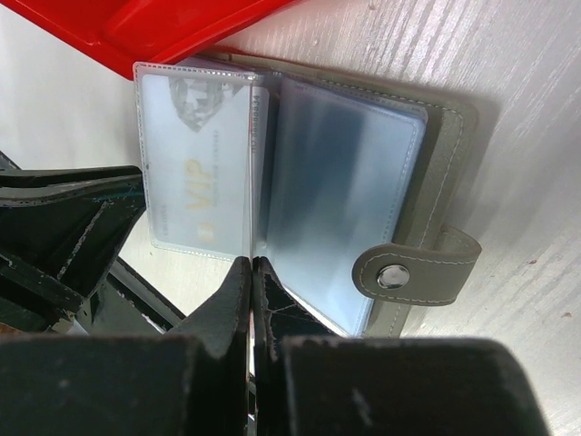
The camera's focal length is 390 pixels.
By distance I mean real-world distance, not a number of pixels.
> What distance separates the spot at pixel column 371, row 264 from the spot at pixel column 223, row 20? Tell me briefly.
They're about 9.3cm apart.
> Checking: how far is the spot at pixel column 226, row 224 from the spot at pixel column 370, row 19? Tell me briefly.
10.1cm or so.
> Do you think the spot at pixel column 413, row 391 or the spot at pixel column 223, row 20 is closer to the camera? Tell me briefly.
The spot at pixel column 413, row 391 is closest.
